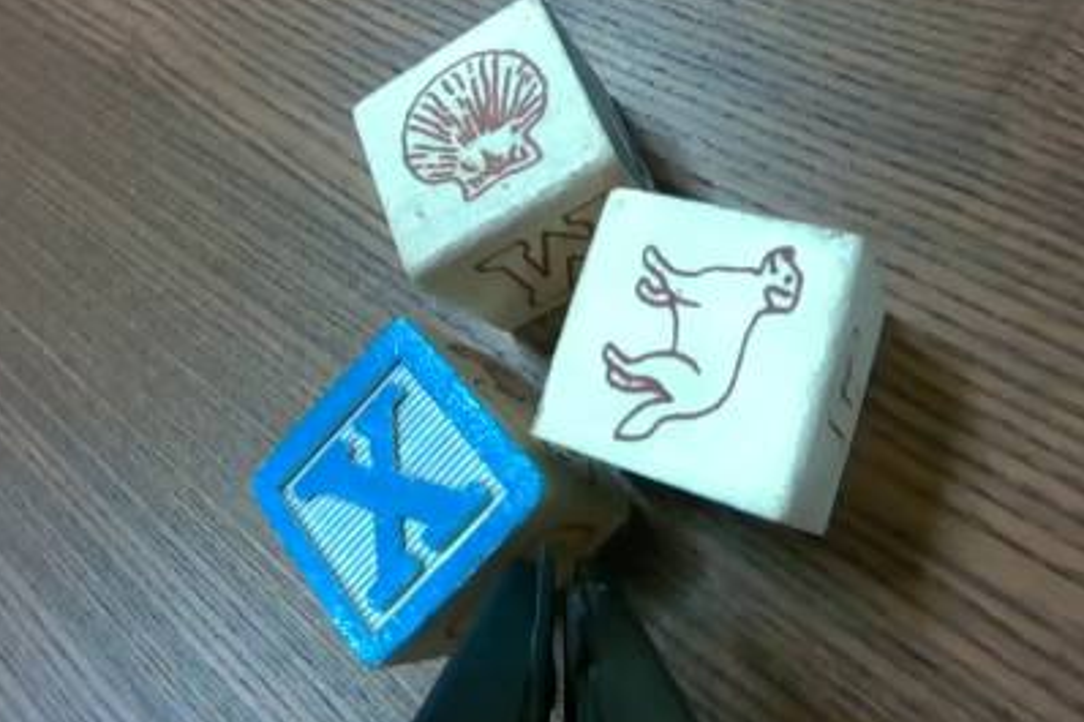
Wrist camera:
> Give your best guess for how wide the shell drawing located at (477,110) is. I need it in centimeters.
Close to 2.1 centimeters.
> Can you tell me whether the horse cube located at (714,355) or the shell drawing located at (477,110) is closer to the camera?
The horse cube is the nearer one.
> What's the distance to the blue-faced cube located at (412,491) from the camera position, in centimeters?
9.9 centimeters.
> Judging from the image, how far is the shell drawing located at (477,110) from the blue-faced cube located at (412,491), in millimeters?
My estimate is 48 millimeters.
